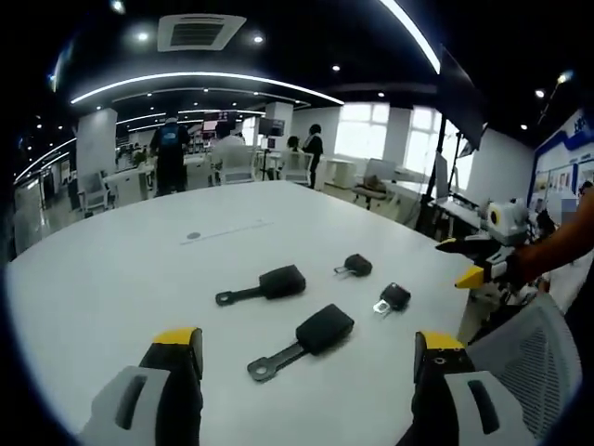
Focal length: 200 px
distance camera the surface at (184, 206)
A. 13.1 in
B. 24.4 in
B
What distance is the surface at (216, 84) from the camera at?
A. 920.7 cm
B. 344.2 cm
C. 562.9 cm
B
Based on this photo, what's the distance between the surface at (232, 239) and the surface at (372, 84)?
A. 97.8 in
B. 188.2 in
B
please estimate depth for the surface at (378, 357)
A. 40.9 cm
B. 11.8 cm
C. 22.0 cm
C
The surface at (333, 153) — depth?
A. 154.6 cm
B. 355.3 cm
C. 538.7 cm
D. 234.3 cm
C
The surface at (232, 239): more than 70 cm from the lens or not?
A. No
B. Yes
A
